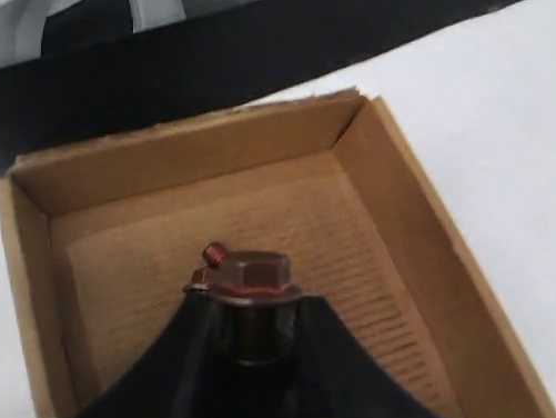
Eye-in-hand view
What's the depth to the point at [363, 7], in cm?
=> About 31.9 cm from the camera.
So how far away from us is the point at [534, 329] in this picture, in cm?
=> 25.0 cm or so.
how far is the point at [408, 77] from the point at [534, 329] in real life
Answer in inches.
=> Around 5.5 in.
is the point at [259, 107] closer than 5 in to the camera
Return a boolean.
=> False
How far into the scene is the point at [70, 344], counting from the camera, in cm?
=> Somewhere near 20.4 cm.
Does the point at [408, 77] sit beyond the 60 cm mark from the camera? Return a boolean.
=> False
